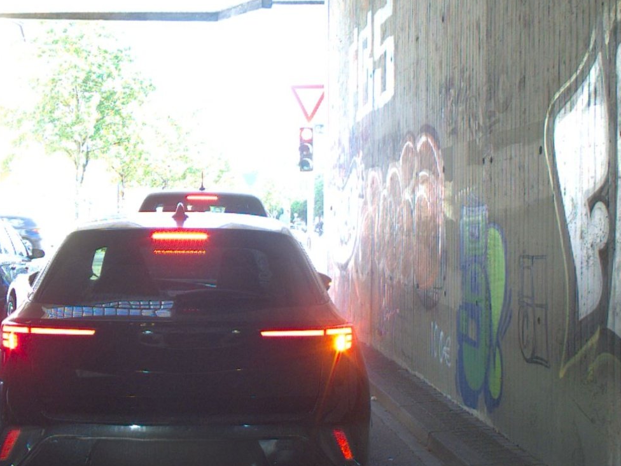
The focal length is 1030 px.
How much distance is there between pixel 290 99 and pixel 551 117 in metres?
13.6

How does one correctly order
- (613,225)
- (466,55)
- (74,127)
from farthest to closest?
(74,127)
(466,55)
(613,225)

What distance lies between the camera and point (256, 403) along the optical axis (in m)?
4.34

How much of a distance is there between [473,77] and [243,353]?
4.41 metres

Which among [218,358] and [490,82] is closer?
[218,358]

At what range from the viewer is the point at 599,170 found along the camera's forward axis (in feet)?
18.6

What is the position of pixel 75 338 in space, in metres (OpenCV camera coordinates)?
(-1.00, 0.43, 4.34)

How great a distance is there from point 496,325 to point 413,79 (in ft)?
10.9

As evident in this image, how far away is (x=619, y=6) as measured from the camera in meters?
5.44

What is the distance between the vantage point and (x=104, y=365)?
4254mm

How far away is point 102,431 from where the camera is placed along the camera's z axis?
4.09m

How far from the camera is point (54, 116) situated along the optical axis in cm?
5853

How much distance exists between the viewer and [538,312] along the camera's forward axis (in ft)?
21.8

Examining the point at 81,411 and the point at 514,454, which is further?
the point at 514,454

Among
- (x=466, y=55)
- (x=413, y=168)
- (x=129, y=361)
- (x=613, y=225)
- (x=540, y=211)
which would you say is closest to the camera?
(x=129, y=361)

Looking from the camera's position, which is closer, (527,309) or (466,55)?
(527,309)

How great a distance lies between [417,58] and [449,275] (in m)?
2.31

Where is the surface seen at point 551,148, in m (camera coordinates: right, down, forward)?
(1.47, -0.49, 6.42)

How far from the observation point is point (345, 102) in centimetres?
1441

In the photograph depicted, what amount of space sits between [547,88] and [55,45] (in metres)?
49.7

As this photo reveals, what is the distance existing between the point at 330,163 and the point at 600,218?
10.1 metres

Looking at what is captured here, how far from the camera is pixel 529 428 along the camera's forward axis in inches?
268

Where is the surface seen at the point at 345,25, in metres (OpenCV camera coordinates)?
(0.47, -2.76, 14.34)
